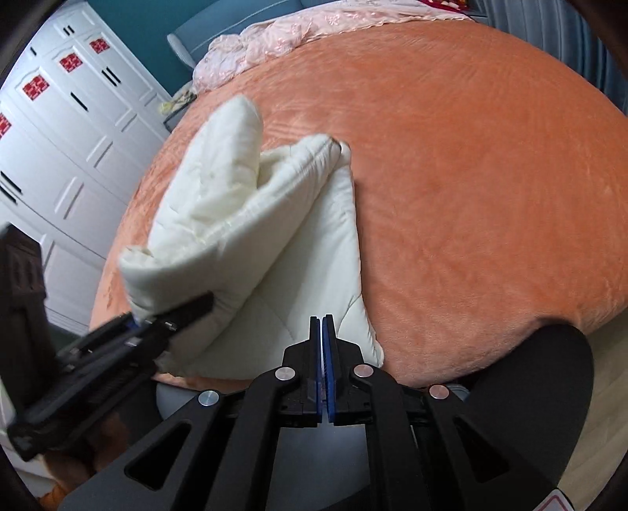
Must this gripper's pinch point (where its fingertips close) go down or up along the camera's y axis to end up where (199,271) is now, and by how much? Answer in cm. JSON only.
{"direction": "up", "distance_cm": 3.3}

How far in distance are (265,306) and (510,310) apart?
0.22 meters

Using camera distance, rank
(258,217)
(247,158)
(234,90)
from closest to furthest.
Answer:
(258,217)
(247,158)
(234,90)

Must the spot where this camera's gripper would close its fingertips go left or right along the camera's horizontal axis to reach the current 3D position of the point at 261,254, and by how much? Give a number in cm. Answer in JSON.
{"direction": "left", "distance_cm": 3.9}

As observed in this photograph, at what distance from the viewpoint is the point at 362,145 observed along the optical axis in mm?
331

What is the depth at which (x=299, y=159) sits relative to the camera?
7.55 inches

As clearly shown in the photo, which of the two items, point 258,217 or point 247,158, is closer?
point 258,217

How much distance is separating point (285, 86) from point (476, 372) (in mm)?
807

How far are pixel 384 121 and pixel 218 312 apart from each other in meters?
0.37

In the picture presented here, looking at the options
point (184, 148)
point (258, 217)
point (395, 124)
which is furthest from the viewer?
point (184, 148)

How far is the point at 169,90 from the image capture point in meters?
1.49

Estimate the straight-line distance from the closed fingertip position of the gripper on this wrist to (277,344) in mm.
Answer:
72

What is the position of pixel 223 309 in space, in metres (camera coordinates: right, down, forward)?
(-0.067, 0.033, 0.169)

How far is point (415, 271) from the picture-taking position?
0.22 metres

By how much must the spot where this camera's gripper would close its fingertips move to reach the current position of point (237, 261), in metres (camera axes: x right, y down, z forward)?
(-0.052, -0.038, 0.025)

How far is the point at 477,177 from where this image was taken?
0.23m

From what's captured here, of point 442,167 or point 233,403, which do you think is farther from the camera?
point 442,167

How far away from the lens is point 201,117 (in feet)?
2.71

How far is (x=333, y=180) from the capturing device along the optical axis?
0.23 m

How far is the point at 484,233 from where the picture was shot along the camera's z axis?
0.20 metres

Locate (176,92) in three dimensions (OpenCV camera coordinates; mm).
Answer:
(-1265, -1563, 1525)

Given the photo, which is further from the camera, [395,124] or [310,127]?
[310,127]

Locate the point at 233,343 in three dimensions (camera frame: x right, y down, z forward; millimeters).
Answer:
(-70, 67, 193)

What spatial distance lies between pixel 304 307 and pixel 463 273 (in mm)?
150

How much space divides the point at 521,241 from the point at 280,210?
0.774 feet

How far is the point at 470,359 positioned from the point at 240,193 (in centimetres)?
23.4

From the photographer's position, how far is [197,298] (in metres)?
0.14
